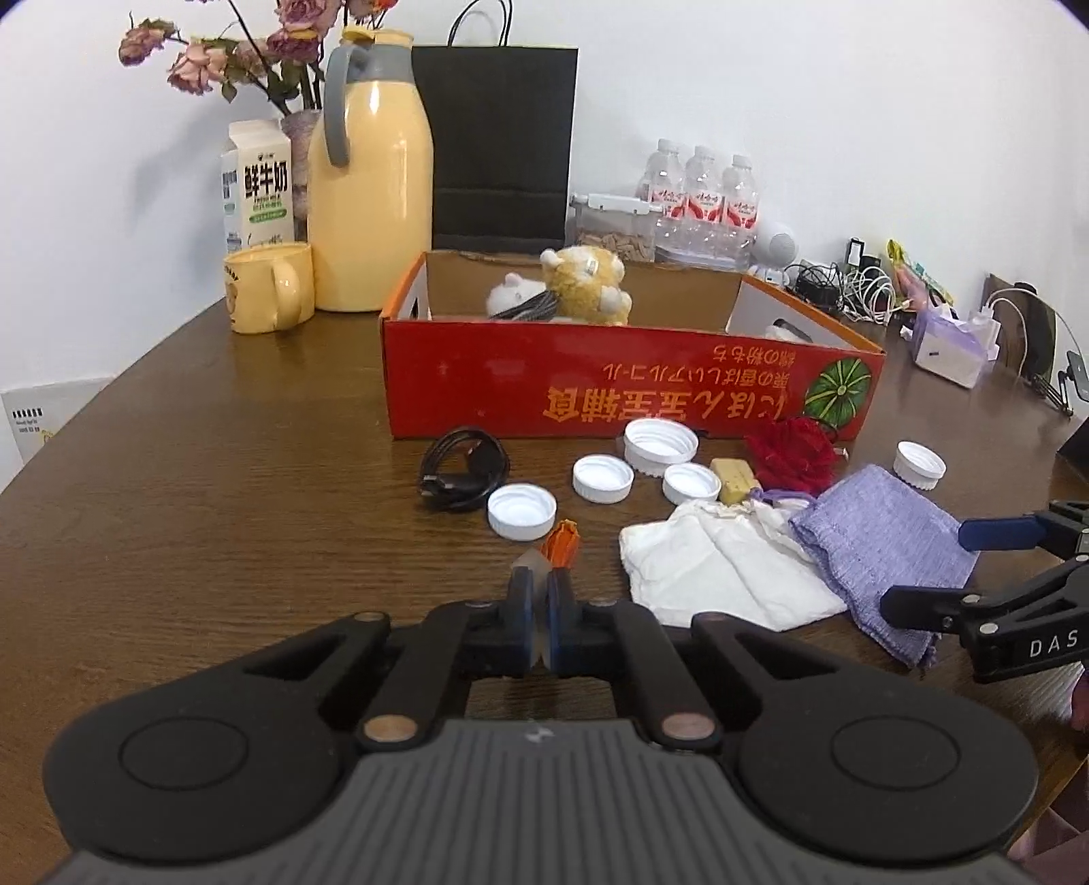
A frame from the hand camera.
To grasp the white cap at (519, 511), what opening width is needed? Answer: 0.030 metres.
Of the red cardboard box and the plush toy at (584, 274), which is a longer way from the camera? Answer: The plush toy.
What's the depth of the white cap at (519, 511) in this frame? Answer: 0.221 metres.
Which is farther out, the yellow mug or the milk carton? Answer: The milk carton.
